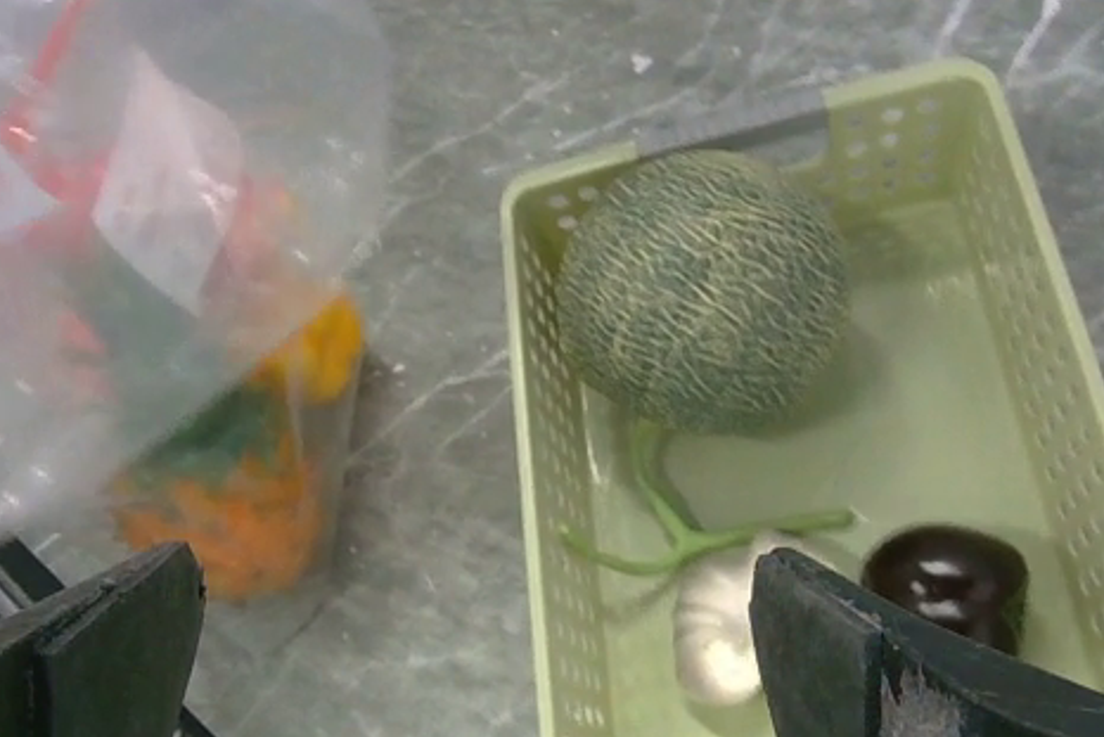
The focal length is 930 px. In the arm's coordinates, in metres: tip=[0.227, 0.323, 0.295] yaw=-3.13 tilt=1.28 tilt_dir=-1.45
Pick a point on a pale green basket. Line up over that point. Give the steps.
Pale green basket: pixel (548, 600)
Spot straight below the gripper: (724, 721)
Error right in the image ≈ -0.054 m
Error up in the image ≈ 0.040 m
Image right, in the arm's axes = (cos(yaw), sin(yaw)) = (cos(-3.13), sin(-3.13)) = (-1.000, -0.012)
Image up, in the arm's axes = (-sin(yaw), cos(yaw)) = (0.012, -1.000)
Move = error right × image right + error up × image up = -0.054 × (-1.000, -0.012) + 0.040 × (0.012, -1.000) = (0.054, -0.039) m
New position = tip + move = (0.227, 0.323) + (0.054, -0.039) = (0.281, 0.284) m
Distance to move = √(0.054² + (-0.039)²) = 0.067 m
Lined up before moving (within 0.02 m)? 0.067 ≥ 0.02, so no
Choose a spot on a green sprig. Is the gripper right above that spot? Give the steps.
Green sprig: pixel (683, 532)
Spot straight below the gripper: (724, 721)
Error right in the image ≈ -0.011 m
Error up in the image ≈ 0.082 m
Image right, in the arm's axes = (cos(yaw), sin(yaw)) = (cos(-3.13), sin(-3.13)) = (-1.000, -0.012)
Image up, in the arm's axes = (-sin(yaw), cos(yaw)) = (0.012, -1.000)
Move = error right × image right + error up × image up = -0.011 × (-1.000, -0.012) + 0.082 × (0.012, -1.000) = (0.012, -0.082) m
New position = tip + move = (0.227, 0.323) + (0.012, -0.082) = (0.239, 0.241) m
Distance to move = √(0.012² + (-0.082)²) = 0.083 m
Lined up (within 0.02 m)? 0.083 ≥ 0.02, so no
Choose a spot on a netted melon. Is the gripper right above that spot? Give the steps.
Netted melon: pixel (702, 285)
Spot straight below the gripper: (724, 721)
Error right in the image ≈ 0.019 m (measured in the arm's xy plane; from this camera angle, the point appears left of the landing spot)
Error up in the image ≈ 0.140 m
Image right, in the arm's axes = (cos(yaw), sin(yaw)) = (cos(-3.13), sin(-3.13)) = (-1.000, -0.012)
Image up, in the arm's axes = (-sin(yaw), cos(yaw)) = (0.012, -1.000)
Move = error right × image right + error up × image up = 0.019 × (-1.000, -0.012) + 0.140 × (0.012, -1.000) = (-0.017, -0.140) m
New position = tip + move = (0.227, 0.323) + (-0.017, -0.140) = (0.210, 0.183) m
Distance to move = √((-0.017)² + (-0.140)²) = 0.141 m
Lined up (within 0.02 m)? 0.141 ≥ 0.02, so no
